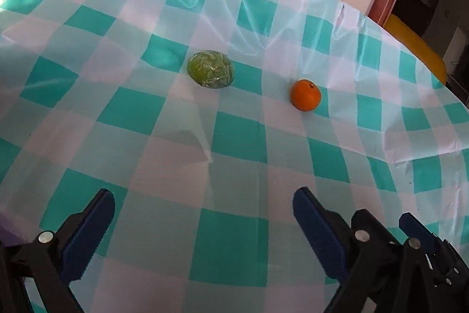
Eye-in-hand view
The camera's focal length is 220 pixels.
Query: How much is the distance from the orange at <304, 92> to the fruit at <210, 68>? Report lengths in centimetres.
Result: Close to 12.8 cm.
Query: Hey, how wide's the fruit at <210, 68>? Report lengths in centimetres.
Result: That'd be about 5.8 cm.
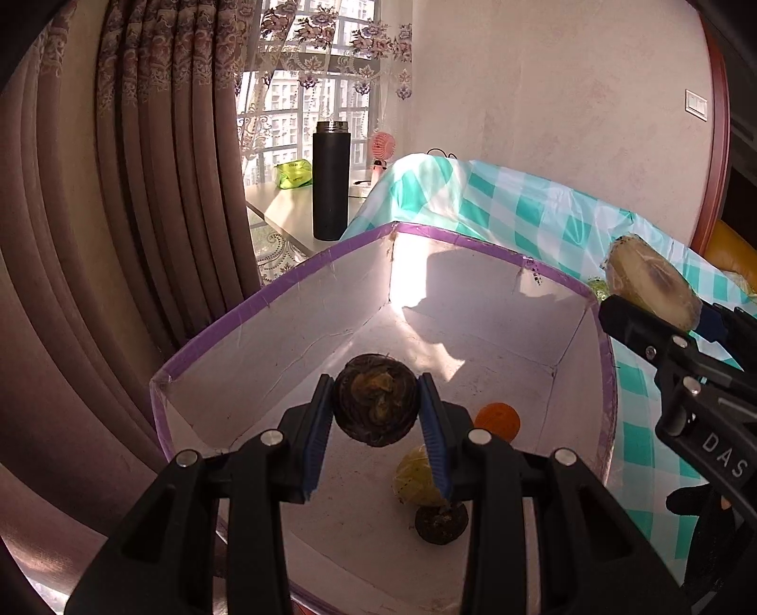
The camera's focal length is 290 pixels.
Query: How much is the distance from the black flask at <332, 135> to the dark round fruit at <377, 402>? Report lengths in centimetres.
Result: Close to 44.5 cm.
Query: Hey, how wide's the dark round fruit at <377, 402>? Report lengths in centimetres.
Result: That'd be about 3.5 cm.
